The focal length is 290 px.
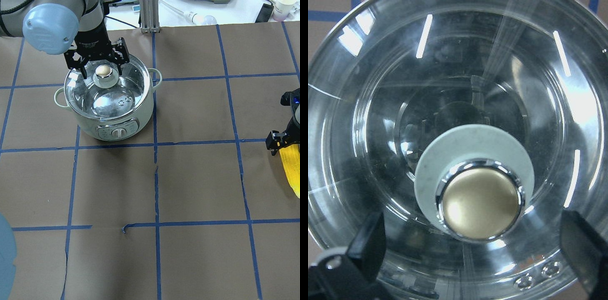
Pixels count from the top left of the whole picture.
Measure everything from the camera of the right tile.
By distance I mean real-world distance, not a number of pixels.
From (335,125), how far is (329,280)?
0.144 meters

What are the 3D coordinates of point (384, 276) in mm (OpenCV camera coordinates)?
(-57, 97, 224)

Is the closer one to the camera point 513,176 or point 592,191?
point 513,176

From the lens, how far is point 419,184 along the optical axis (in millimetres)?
163

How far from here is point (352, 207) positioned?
0.228 meters

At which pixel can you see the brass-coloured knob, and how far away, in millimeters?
[480, 203], 142 millimeters

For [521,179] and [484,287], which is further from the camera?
[484,287]

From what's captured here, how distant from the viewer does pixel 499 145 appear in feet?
0.501

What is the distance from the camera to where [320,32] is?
0.970ft

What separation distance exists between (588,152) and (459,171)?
12.4cm

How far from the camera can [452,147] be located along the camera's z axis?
15.2cm

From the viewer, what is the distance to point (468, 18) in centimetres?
19.3

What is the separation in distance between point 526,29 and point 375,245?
0.159 m

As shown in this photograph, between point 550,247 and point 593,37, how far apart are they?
0.503 ft

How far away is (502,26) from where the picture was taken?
19.5 cm

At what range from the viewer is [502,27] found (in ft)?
0.644

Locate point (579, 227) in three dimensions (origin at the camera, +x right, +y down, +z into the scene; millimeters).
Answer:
(51, 33, 125)

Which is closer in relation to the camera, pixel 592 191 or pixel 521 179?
pixel 521 179
